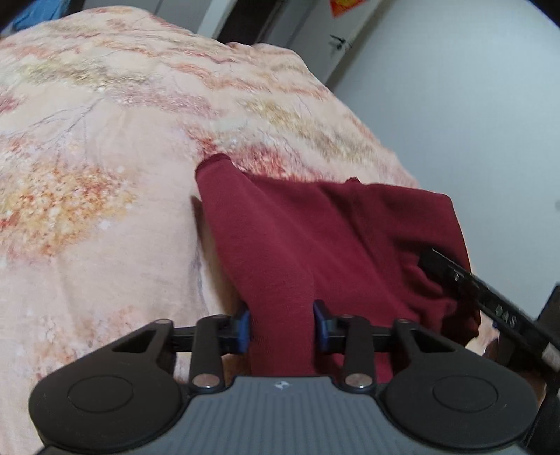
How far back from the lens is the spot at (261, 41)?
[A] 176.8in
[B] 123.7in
[B] 123.7in
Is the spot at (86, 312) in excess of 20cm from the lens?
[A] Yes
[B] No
[B] No
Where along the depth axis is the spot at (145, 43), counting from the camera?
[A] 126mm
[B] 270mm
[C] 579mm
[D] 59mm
[C] 579mm
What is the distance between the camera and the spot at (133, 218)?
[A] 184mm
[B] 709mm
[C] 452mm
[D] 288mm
[A] 184mm
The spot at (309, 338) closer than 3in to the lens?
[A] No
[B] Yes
[A] No
